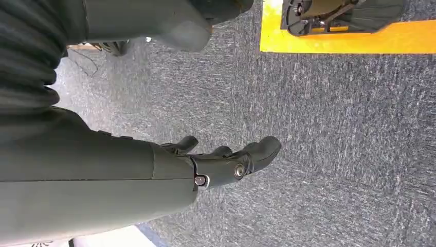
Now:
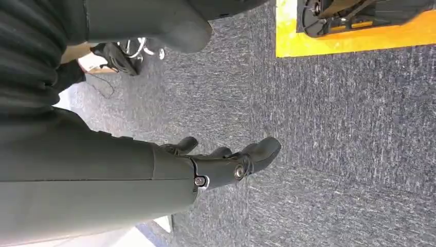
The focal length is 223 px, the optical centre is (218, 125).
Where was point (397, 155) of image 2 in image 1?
[358, 151]
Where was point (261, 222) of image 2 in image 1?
[236, 206]
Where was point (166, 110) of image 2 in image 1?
[151, 94]
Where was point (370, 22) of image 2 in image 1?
[346, 28]
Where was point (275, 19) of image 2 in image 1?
[261, 13]
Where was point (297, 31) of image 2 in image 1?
[281, 27]
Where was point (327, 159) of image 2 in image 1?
[299, 151]
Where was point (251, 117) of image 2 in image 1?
[232, 106]
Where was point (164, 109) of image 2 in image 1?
[148, 93]
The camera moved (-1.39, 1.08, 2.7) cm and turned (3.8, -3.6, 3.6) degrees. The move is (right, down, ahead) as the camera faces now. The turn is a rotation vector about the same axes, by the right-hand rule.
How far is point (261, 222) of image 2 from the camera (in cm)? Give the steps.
Same point in image 1: (236, 206)
Lens distortion: small
Without the rotation = (236, 206) rotated by (-3.8, 3.6, -3.6) degrees = (257, 222)
Shift in x = 257 - 261 = -4 px, too small to triangulate
Estimated depth ≈ 78.4 cm
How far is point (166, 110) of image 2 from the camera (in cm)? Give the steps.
Same point in image 1: (151, 94)
Lens distortion: small
Without the rotation = (151, 94) rotated by (-3.8, 3.6, -3.6) degrees = (165, 113)
Shift in y = 113 - 110 = 3 px, too small to triangulate
Estimated depth ≈ 106.4 cm
